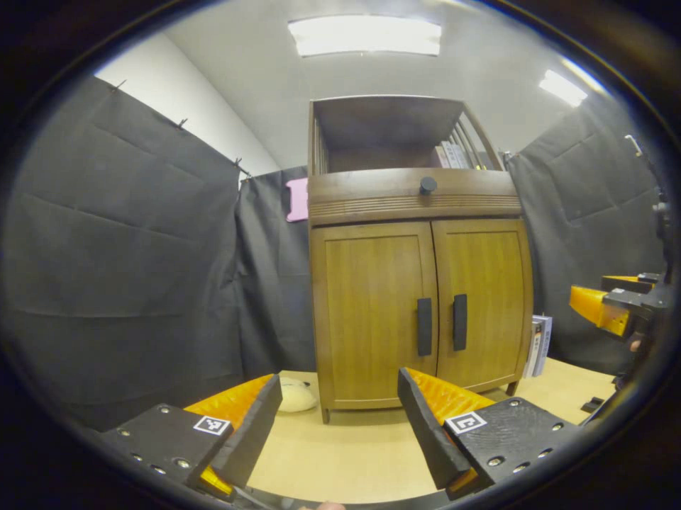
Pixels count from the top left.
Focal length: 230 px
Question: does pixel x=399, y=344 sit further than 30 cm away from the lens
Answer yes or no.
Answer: yes

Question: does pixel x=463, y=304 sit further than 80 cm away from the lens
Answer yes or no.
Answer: no

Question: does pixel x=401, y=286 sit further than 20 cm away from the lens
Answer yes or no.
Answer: yes

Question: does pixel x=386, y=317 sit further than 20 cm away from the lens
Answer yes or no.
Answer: yes

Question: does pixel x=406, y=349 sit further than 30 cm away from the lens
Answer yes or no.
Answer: yes

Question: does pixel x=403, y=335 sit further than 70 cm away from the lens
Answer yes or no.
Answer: no

